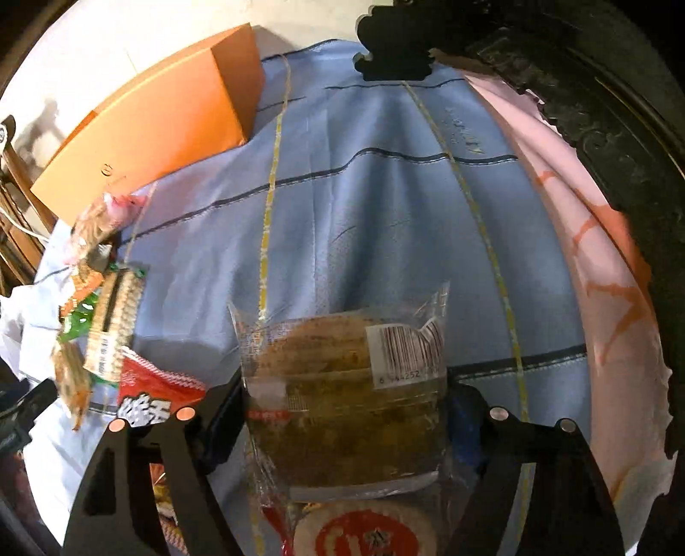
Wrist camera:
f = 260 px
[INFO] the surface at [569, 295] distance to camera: 12.6 cm
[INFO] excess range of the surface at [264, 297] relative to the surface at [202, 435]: 9.1 cm
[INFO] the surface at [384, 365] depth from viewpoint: 8.4 cm
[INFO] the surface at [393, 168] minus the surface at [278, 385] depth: 10.3 cm
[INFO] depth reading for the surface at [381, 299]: 14.1 cm
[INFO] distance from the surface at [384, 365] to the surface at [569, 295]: 14.3 cm
